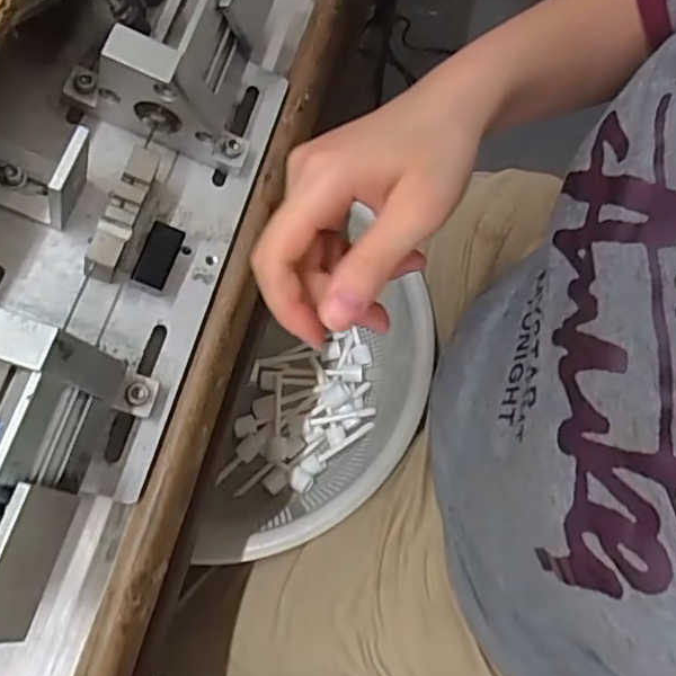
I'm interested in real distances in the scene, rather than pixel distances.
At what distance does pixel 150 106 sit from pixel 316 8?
175mm

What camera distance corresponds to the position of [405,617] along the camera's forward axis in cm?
47.9

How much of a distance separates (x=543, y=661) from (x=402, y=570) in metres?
0.11

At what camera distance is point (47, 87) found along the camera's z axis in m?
0.37

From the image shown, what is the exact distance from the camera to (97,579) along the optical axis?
1.164 feet

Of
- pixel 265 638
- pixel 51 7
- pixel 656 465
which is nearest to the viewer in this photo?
pixel 656 465

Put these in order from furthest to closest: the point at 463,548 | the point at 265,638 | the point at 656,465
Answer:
the point at 265,638
the point at 463,548
the point at 656,465

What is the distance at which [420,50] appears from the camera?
1.38 m

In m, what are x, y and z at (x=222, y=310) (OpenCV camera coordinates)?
(-0.068, -0.017, 0.386)

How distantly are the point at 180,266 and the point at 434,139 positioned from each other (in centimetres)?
18.4

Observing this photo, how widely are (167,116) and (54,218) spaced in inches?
3.29

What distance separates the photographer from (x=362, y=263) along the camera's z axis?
9.92 inches

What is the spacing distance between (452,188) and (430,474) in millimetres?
303

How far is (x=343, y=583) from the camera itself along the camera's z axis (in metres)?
0.51

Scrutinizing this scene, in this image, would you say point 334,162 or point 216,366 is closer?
point 334,162

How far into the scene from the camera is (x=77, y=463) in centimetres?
31.0

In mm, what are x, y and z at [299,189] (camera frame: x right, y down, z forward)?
(-15, -58, 250)

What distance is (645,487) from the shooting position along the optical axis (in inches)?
8.74

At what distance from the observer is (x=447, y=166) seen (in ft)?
0.84

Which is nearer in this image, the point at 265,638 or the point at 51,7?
the point at 51,7

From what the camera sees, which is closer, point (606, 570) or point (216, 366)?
point (606, 570)

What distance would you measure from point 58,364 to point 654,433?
0.774 ft

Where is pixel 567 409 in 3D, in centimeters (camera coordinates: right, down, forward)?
(9.0, 2.7, 26.5)
